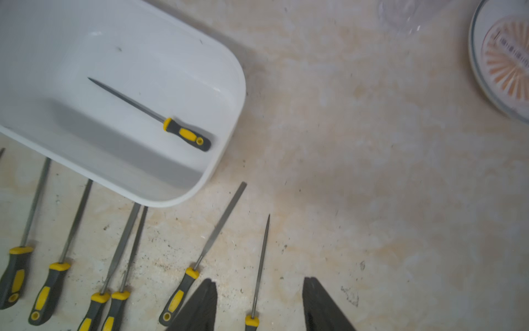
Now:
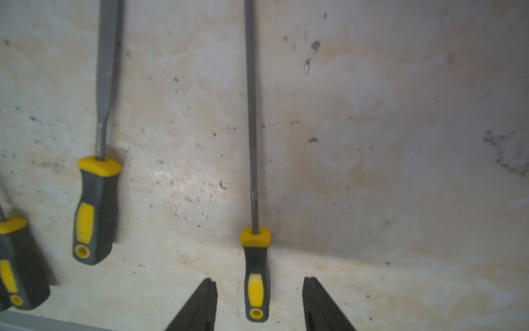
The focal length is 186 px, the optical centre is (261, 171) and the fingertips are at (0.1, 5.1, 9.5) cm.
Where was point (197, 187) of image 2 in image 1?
[230, 289]
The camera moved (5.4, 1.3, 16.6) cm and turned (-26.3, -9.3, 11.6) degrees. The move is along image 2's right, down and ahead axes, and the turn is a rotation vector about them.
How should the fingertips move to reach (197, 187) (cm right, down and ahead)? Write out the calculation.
Same point in image 1: (230, 289)
Lens distortion: small
Corrected for the turn = (230, 289) rotated by (26.3, 9.3, -11.6) degrees = (276, 191)
Disparity in x = 276 − 197 = 79 px
Pixels from centre = 276 − 261 = 15 px
Depth = (focal length × move right − pixels from centre × move ahead) / disparity = (186 × 5.4 − 15 × 16.6) / 79 = (1004.4 − 249) / 79 = 755.4 / 79 = 9.6 cm
Right of the camera = (x − centre x) × depth / focal length = (197 − 261) × 9.6 / 186 = -3.3 cm
Down from the camera = (y − centre y) × depth / focal length = (187 − 171) × 9.6 / 186 = 0.8 cm
From the fingertips = (right, down, depth) − fingertips = (-3.3, 0.8, 9.6) − (0.1, 5.1, 9.5) = (-3.4, -4.3, 0.1) cm
If I closed now, would that point be between the fingertips? no
